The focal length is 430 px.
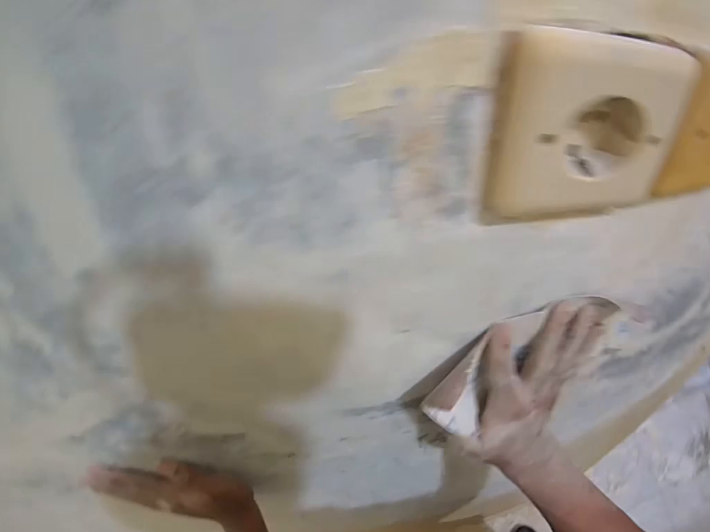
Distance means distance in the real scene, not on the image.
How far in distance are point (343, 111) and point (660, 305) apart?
31.1 cm

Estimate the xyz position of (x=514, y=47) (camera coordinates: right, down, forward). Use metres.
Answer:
(0.049, -0.071, 0.117)

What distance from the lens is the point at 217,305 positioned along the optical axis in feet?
0.596

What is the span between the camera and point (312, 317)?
0.666 feet

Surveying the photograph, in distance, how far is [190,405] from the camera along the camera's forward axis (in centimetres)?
24.2

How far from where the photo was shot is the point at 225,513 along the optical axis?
0.320m

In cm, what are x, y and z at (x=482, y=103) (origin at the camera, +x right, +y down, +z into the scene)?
(4.2, -5.7, 13.6)

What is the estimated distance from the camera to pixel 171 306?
176 millimetres

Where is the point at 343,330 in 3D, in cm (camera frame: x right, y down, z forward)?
(-0.6, 3.3, 21.6)

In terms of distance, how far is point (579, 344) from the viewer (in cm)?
27.2

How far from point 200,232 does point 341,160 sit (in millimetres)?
58

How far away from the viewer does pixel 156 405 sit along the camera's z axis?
0.776 ft

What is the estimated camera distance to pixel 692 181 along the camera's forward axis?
0.526ft

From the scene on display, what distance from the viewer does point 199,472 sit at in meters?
0.318

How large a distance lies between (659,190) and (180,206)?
0.202m

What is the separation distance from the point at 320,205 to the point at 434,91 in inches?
2.28
